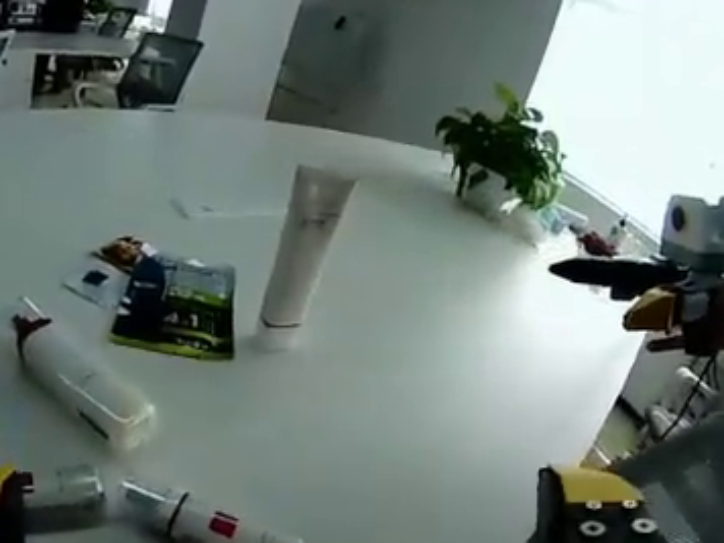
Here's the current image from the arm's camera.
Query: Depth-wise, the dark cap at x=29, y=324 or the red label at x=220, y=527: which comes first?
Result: red label
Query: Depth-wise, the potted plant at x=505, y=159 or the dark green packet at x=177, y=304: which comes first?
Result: dark green packet
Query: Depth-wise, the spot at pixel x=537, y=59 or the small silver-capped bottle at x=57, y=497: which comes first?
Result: small silver-capped bottle at x=57, y=497
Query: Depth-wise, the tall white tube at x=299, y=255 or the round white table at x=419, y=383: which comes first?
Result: tall white tube
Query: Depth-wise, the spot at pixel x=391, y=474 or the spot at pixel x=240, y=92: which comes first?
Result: spot at pixel x=391, y=474
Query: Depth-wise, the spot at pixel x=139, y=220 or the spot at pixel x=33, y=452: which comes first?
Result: spot at pixel x=33, y=452
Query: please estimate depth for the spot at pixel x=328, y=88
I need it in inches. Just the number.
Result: 132.7
